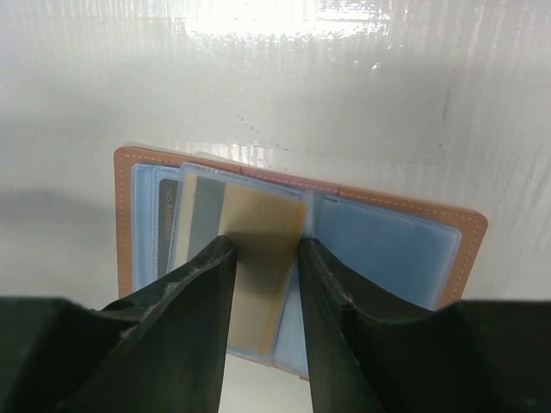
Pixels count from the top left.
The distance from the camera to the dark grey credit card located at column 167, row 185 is 150 millimeters.
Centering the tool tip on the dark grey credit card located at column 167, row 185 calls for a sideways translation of 46 millimeters left.
